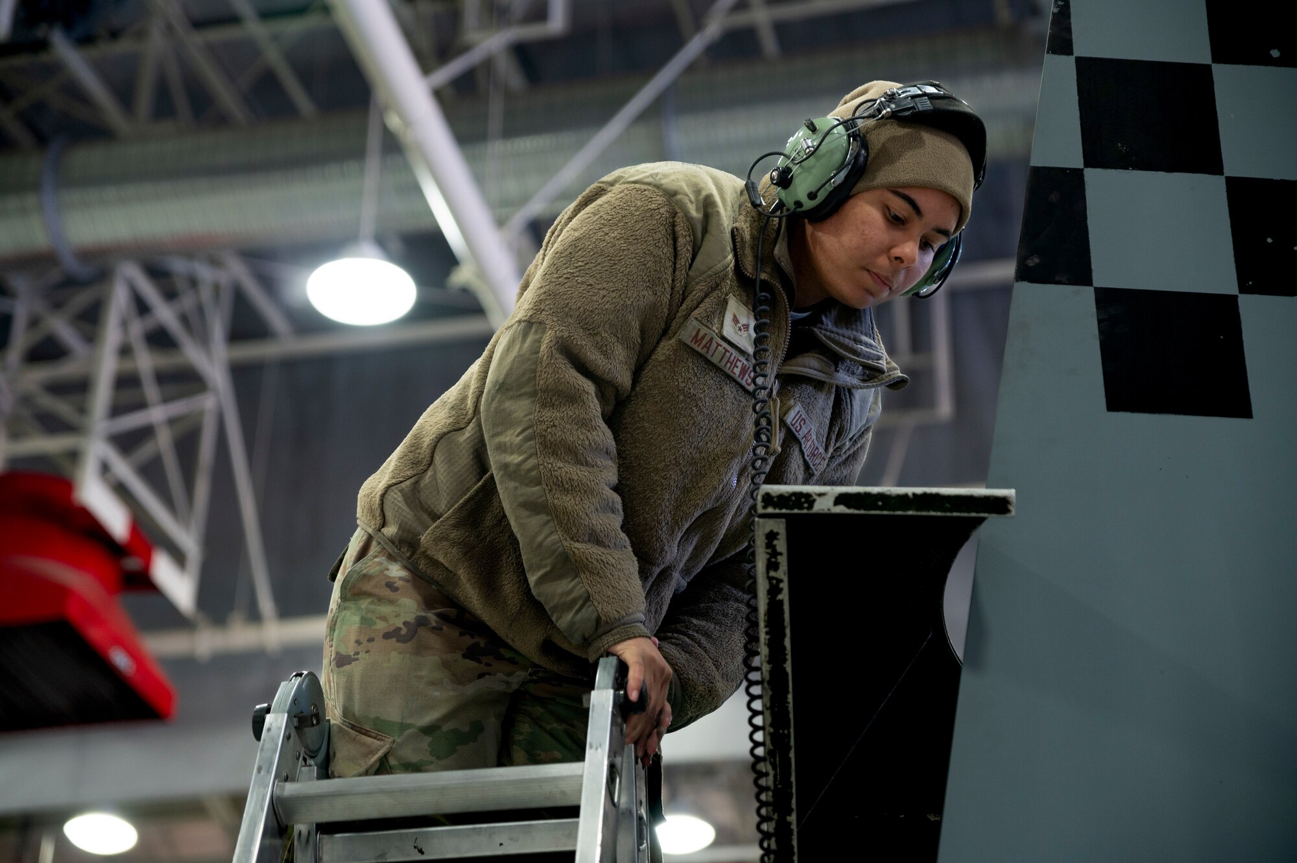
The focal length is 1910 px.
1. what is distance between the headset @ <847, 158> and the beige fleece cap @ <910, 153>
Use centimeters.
approximately 6.5 centimeters
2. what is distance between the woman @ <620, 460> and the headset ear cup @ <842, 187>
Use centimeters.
approximately 34.6 centimeters
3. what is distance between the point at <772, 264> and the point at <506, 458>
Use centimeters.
approximately 34.6 centimeters
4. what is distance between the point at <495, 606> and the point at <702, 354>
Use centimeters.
approximately 31.5 centimeters
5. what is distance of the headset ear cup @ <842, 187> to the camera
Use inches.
approximately 74.0 inches
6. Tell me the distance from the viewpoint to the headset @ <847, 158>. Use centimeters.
approximately 186.5 centimeters
